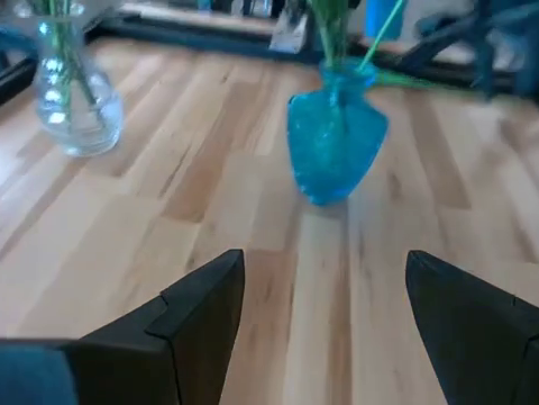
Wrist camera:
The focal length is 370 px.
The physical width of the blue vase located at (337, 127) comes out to 8.7 centimeters.
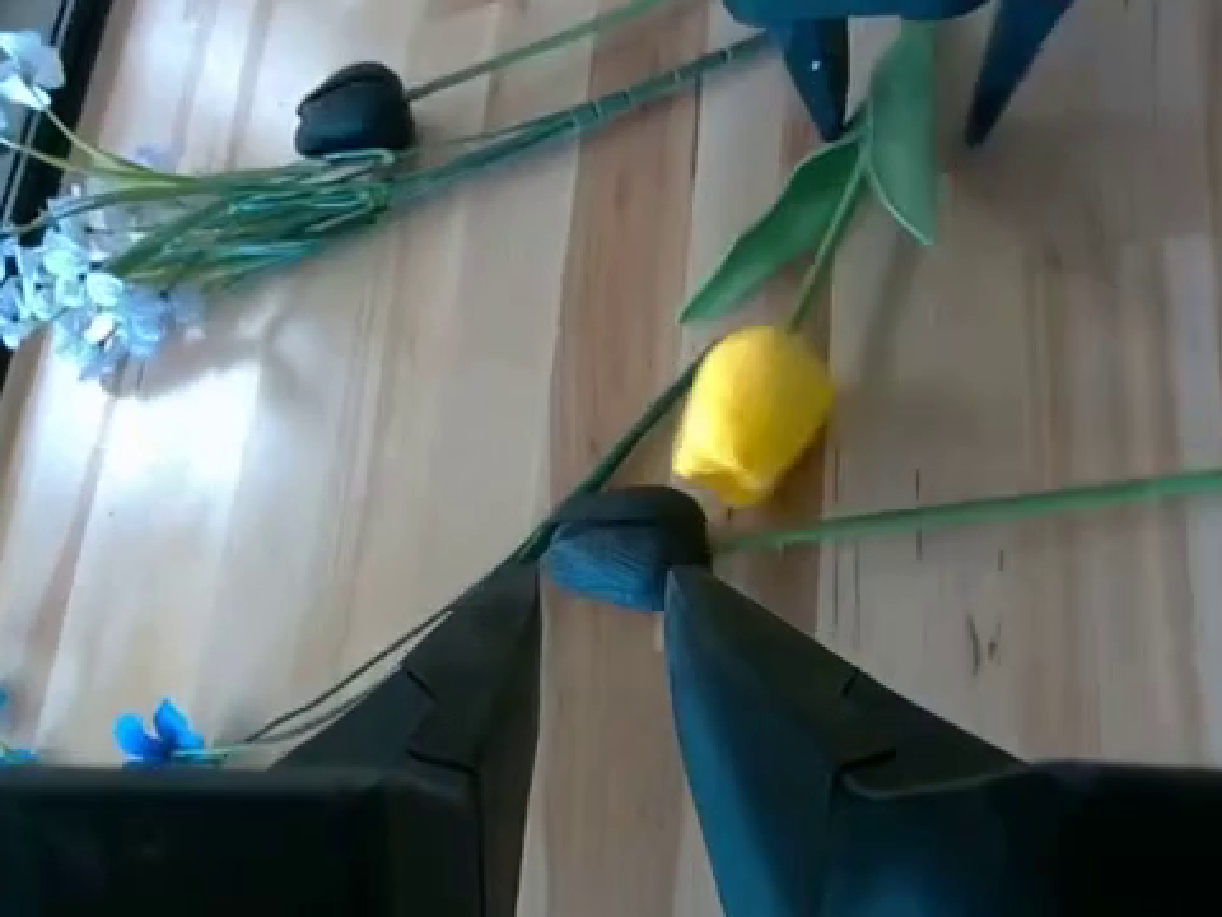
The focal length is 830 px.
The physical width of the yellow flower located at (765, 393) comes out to 3.3 centimeters.
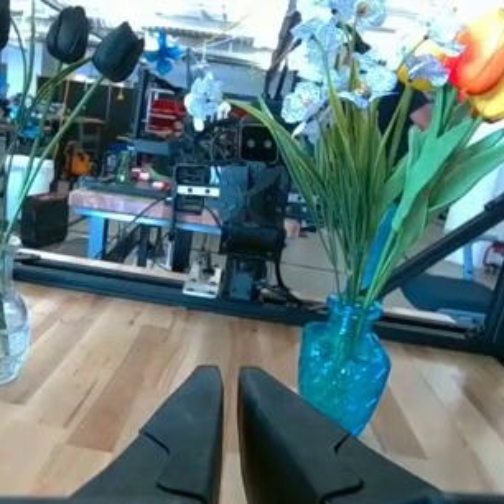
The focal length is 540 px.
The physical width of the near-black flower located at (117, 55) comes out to 4.3 centimeters.
